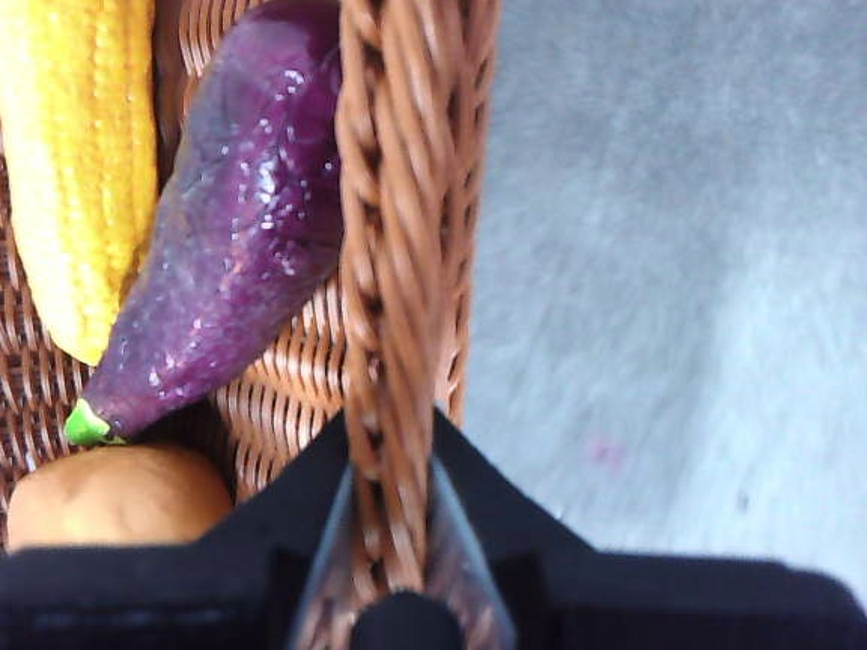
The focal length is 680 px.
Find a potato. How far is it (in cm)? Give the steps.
Pixel: (116, 497)
Endpoints: (9, 501), (227, 491)
Size in the image = √((227 - 9)² + (501 - 491)²) = 218 px
Physical size ≈ 6.4 cm
Depth = focal length · physical size / size in the image = 680 · 6.4 / 218 = 20.0 cm
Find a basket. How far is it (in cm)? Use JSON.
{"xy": [393, 229], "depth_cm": 9.7}
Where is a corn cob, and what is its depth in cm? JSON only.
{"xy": [66, 125], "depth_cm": 18.1}
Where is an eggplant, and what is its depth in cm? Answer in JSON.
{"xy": [228, 229], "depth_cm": 13.5}
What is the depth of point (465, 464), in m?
0.102
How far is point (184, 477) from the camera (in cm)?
20.1
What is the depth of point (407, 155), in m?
0.095
